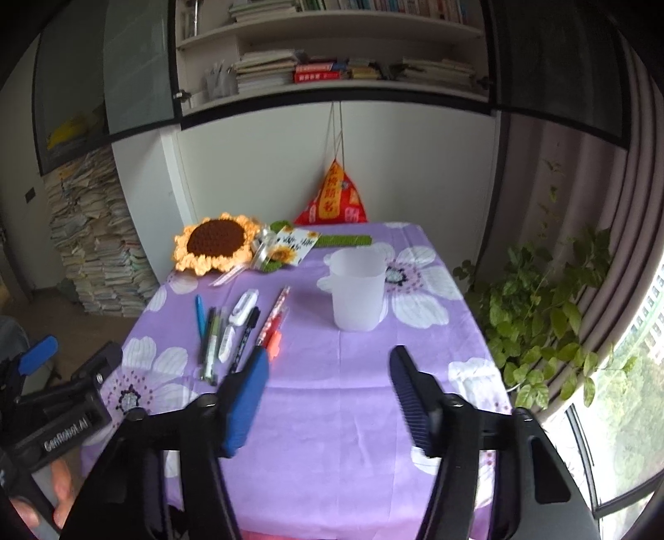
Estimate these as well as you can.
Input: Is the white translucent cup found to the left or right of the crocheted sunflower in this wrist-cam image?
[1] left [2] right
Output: 2
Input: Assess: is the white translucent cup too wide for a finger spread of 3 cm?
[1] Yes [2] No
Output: 1
